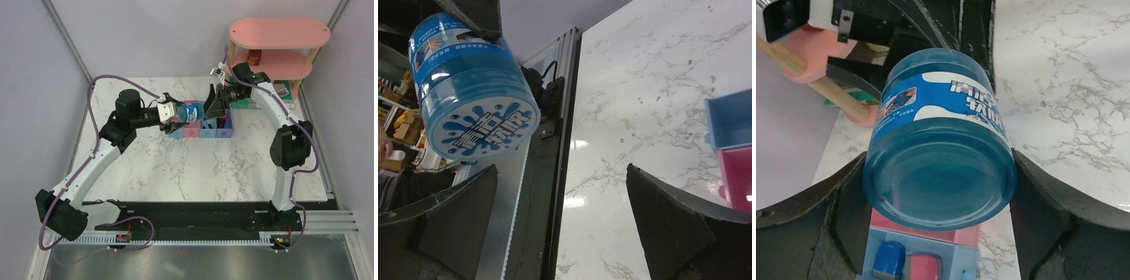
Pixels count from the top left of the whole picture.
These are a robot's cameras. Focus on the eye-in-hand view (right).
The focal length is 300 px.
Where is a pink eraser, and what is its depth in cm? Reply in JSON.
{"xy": [924, 271], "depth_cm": 42.2}
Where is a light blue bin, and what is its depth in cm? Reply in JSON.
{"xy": [962, 263], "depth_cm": 37.8}
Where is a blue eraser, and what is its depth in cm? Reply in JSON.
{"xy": [888, 261], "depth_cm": 45.3}
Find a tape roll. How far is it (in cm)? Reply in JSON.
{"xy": [940, 158], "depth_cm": 11.1}
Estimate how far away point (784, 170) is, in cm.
59.6
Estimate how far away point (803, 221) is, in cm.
7.1
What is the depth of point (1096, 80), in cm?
47.2
